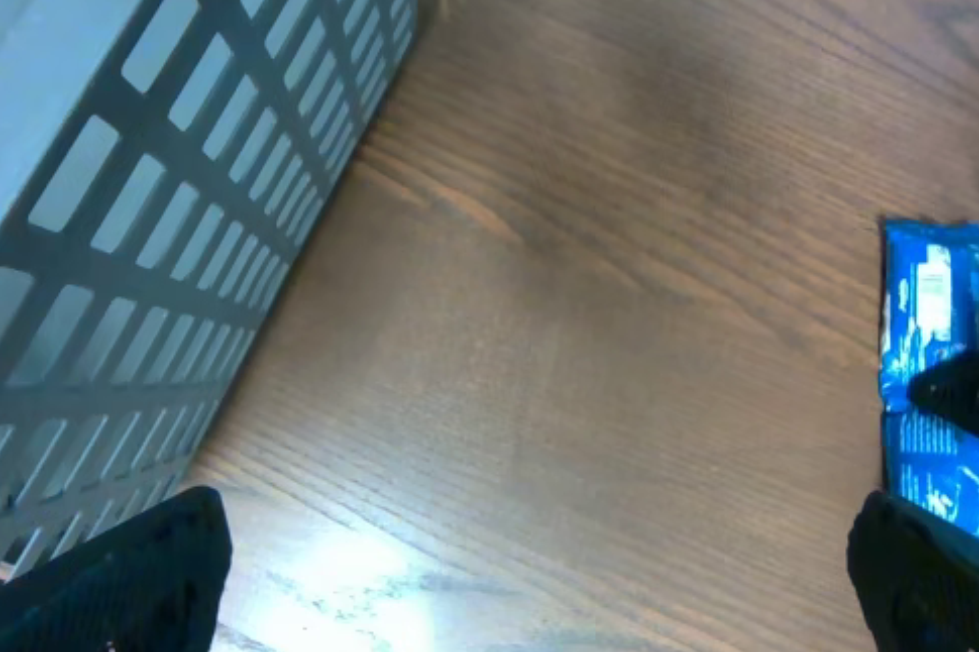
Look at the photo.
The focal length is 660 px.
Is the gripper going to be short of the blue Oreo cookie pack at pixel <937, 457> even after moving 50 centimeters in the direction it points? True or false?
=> false
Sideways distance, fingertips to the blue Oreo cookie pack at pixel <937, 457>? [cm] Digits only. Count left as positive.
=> -22.6
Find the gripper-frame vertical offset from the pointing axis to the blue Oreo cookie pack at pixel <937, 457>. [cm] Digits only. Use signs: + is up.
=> -17.1
